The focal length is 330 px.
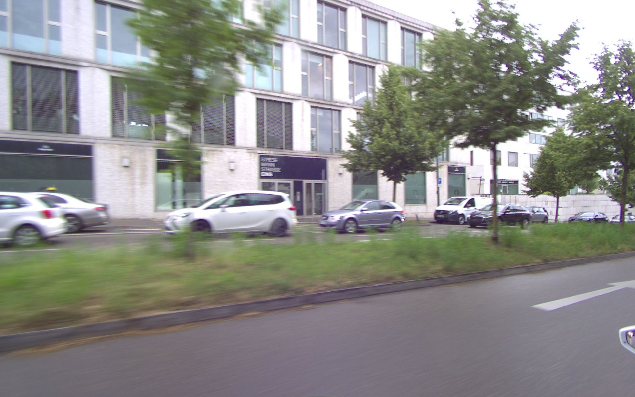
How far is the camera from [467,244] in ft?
26.3

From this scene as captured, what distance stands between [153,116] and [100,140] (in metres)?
3.14

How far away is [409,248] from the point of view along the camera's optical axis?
7259 mm

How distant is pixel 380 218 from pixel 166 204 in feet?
42.4

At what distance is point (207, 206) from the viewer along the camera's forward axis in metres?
10.8

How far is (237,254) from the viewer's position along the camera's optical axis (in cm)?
603

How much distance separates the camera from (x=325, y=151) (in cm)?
2478

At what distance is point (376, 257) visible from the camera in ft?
22.0

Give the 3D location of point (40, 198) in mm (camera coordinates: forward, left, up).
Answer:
(9187, 7884, 74)

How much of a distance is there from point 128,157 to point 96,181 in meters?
2.02

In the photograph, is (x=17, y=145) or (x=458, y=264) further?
(x=17, y=145)

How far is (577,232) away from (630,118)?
7.84 meters

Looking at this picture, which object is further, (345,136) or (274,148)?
(274,148)

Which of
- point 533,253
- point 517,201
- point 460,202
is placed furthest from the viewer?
point 517,201

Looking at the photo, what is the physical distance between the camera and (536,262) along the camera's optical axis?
8.05 meters

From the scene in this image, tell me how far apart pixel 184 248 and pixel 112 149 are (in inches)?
603

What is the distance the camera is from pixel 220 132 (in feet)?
70.0

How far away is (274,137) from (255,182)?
3577 millimetres

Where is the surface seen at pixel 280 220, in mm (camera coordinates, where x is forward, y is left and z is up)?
(12082, 1465, -709)

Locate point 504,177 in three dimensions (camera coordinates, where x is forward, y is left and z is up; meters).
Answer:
(44.42, -25.12, 3.10)

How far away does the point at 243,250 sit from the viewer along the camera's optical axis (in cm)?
623

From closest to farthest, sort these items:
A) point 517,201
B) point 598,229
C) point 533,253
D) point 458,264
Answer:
point 458,264 → point 533,253 → point 598,229 → point 517,201

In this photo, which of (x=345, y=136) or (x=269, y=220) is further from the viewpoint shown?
(x=345, y=136)
